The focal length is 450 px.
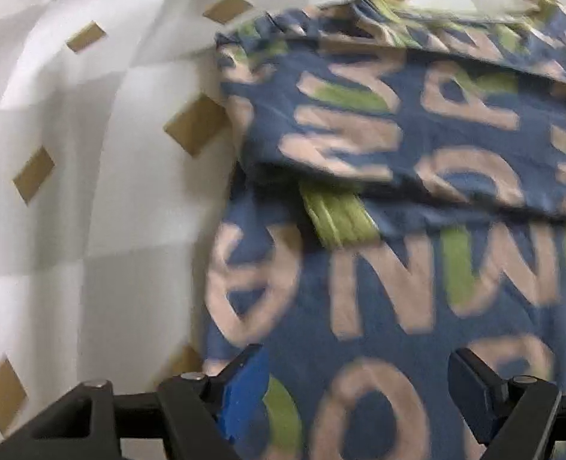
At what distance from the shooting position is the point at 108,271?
0.29m

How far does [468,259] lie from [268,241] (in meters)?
0.12

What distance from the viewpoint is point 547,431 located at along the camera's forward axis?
2.60 inches

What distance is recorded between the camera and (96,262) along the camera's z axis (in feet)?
0.96

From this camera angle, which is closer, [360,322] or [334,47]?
[360,322]

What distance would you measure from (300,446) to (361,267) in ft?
0.35

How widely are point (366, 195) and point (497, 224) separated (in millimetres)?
84

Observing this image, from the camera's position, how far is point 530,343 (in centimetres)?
21.9

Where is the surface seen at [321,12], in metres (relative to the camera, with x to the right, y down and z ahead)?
(0.030, -0.205, 0.387)

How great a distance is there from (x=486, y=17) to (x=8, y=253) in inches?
19.05

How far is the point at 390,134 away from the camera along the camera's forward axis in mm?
279

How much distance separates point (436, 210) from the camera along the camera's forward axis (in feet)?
0.84

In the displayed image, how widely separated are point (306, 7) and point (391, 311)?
0.30 metres

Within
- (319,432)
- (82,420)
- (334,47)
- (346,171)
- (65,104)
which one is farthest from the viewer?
(65,104)

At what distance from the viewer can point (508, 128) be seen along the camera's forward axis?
0.27 meters

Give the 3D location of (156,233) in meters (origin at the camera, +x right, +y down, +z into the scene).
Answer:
(-0.084, 0.002, 0.287)

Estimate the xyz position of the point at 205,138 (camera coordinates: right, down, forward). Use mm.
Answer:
(-56, -65, 313)

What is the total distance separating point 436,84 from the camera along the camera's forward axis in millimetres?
297

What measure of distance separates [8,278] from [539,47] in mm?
484

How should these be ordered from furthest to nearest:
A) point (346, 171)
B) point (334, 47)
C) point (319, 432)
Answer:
point (334, 47) > point (346, 171) > point (319, 432)

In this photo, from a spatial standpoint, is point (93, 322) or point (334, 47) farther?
point (334, 47)

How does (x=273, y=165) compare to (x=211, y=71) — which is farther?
(x=211, y=71)

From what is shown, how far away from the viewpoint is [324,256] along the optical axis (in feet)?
0.85
